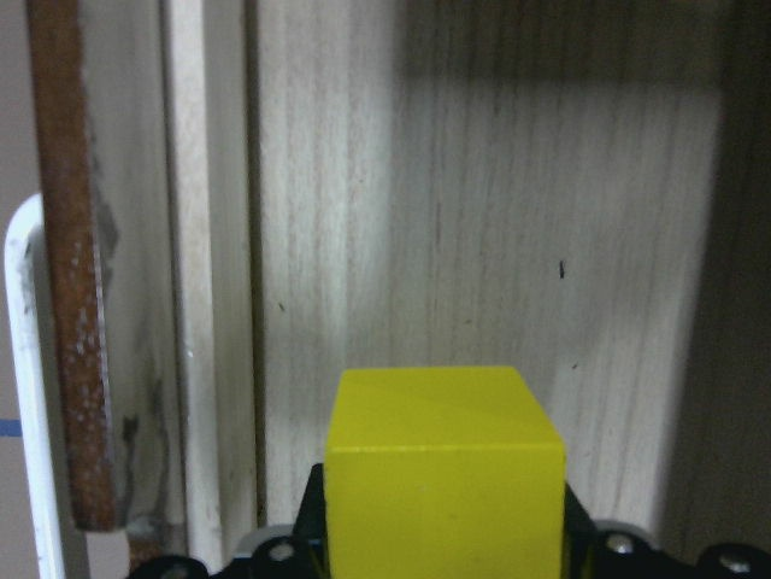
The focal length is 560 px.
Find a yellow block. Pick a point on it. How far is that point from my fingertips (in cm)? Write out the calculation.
Where the fingertips would meet: at (432, 492), depth ≈ 16.0 cm
Yellow block: at (446, 458), depth ≈ 11.6 cm
Ahead = object depth - fingertip depth = 11.6 - 16.0 = -4.4 cm
Right of the fingertips ≈ 0.0 cm
Down from the fingertips ≈ -2.3 cm
Straight-line distance = sqrt(ahead^2 + right^2 + down^2) = sqrt((-4.4)^2 + 0.0^2 + (-2.3)^2) = 5.0 cm
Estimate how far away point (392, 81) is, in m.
0.16
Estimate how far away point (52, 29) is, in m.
0.09
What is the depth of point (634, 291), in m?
0.17
